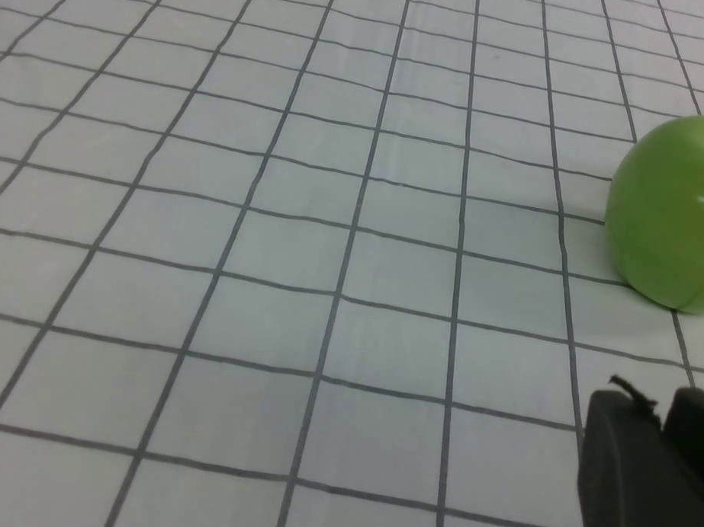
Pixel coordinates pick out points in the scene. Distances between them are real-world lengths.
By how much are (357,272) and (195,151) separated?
9.9 cm

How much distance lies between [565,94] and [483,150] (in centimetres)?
9.0

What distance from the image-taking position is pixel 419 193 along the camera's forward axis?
1.056ft

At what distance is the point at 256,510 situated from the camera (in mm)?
205

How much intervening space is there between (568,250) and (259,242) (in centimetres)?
13.9

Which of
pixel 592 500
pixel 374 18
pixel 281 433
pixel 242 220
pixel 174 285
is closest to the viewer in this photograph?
pixel 592 500

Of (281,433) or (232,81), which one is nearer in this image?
(281,433)

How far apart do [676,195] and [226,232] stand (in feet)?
0.580

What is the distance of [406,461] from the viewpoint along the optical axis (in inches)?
8.80

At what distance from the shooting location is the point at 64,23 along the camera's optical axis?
1.239ft

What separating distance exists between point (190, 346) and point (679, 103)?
0.342m

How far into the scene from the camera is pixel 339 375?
24.3 cm

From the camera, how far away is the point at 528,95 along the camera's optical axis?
401 mm

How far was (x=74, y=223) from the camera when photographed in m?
0.276

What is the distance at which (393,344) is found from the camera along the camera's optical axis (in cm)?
25.6

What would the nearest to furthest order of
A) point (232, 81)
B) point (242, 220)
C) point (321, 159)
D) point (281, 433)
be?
point (281, 433), point (242, 220), point (321, 159), point (232, 81)

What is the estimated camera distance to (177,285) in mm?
261

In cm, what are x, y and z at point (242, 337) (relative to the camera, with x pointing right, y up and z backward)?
(-3.9, -2.7, -24.9)

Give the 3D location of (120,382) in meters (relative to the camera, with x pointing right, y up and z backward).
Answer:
(-0.075, -0.039, -0.229)

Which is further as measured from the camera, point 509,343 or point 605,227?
point 605,227

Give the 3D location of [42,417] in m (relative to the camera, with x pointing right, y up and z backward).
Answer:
(-0.095, -0.047, -0.217)

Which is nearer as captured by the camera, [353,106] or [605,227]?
[605,227]

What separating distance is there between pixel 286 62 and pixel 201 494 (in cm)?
25.4
